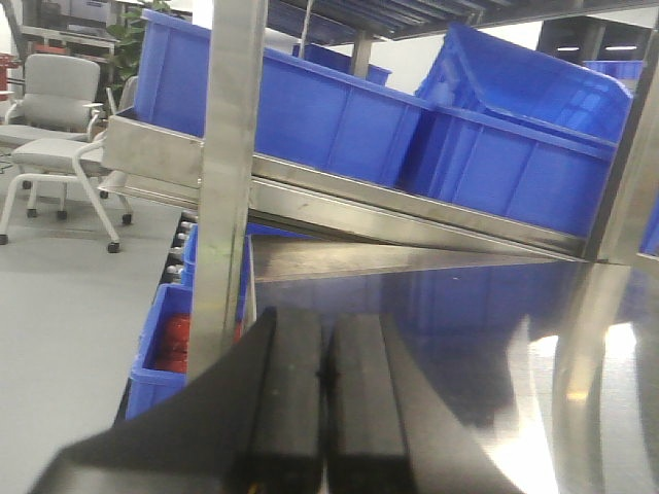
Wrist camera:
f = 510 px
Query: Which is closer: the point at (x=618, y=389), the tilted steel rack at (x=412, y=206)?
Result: point at (x=618, y=389)
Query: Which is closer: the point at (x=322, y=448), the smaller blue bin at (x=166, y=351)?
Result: point at (x=322, y=448)
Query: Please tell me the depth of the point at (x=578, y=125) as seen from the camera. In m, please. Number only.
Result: 1.130
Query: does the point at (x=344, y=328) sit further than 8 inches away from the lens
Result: no
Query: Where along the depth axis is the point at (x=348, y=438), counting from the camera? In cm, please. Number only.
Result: 7.4
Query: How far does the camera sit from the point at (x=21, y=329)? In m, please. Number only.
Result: 1.754
